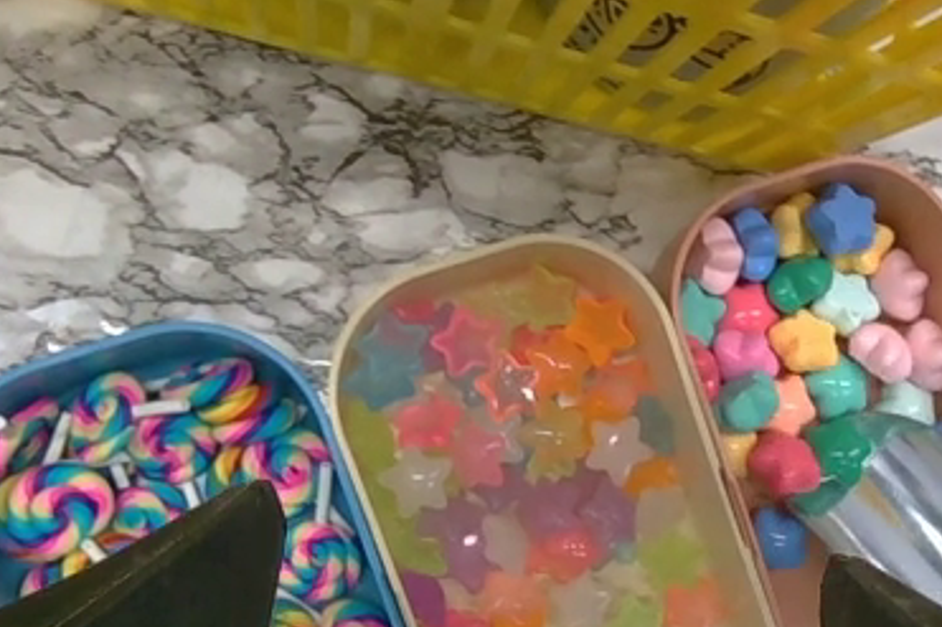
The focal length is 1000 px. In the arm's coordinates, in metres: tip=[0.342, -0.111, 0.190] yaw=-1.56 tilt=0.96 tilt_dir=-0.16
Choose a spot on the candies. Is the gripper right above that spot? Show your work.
Candies: pixel (806, 346)
Spot straight below the gripper: (437, 554)
Error right in the image ≈ 0.119 m
Error up in the image ≈ 0.068 m
Image right, in the arm's axes = (cos(yaw), sin(yaw)) = (cos(-1.56), sin(-1.56)) = (0.011, -1.000)
Image up, in the arm's axes = (-sin(yaw), cos(yaw)) = (1.000, 0.011)
Move = error right × image right + error up × image up = 0.119 × (0.011, -1.000) + 0.068 × (1.000, 0.011) = (0.069, -0.118) m
New position = tip + move = (0.342, -0.111) + (0.069, -0.118) = (0.411, -0.229) m
Distance to move = √(0.069² + (-0.118)²) = 0.137 m
Lined up (within 0.02 m)? 0.137 ≥ 0.02, so no
